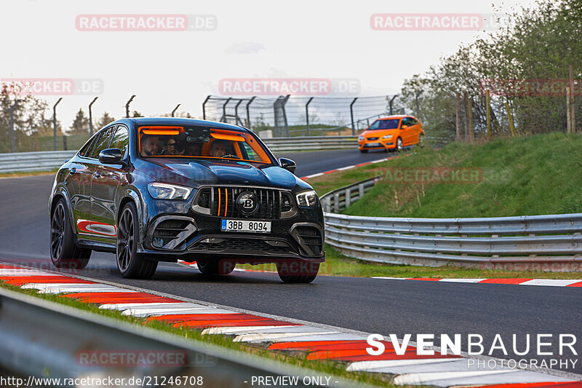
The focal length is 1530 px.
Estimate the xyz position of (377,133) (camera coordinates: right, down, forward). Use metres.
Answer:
(3.95, -2.77, 70.25)

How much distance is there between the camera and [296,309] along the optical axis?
12.3 metres

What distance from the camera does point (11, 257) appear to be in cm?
2377

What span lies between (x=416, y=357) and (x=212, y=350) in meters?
3.18

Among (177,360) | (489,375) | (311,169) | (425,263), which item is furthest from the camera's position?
(311,169)

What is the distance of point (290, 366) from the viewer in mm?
4637

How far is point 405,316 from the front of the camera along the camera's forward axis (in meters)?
11.7

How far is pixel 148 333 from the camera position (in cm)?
522

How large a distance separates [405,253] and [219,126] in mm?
15061

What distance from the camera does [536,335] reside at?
10172 mm

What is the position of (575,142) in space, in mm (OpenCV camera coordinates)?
(6841, -1241, 36781)

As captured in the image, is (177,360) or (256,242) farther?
(256,242)

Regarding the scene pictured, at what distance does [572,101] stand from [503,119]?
1141 centimetres

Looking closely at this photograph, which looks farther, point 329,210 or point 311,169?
point 311,169

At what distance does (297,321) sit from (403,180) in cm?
3559

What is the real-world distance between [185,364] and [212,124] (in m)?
13.3

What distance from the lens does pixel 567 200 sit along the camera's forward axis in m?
30.7

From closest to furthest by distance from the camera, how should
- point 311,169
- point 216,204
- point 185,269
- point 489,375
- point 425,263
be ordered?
1. point 489,375
2. point 216,204
3. point 185,269
4. point 425,263
5. point 311,169

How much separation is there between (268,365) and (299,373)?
0.13 meters

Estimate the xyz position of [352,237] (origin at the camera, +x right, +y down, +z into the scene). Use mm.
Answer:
(1469, 1043, 36594)

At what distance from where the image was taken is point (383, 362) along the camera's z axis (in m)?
7.47

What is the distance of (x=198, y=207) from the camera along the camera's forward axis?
14.9m

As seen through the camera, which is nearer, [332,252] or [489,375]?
[489,375]
